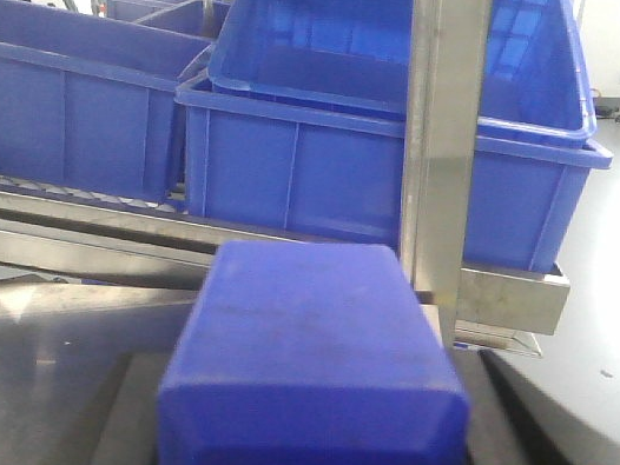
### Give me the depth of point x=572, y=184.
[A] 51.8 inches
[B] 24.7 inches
B

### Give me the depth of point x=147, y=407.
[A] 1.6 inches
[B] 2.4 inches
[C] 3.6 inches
C

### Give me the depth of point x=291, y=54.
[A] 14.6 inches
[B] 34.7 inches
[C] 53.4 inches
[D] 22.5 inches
B

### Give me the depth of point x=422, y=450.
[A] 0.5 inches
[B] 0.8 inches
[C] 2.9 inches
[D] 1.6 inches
C

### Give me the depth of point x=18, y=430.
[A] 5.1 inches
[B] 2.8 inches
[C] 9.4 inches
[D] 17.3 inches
D

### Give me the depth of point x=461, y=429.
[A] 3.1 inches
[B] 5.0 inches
A

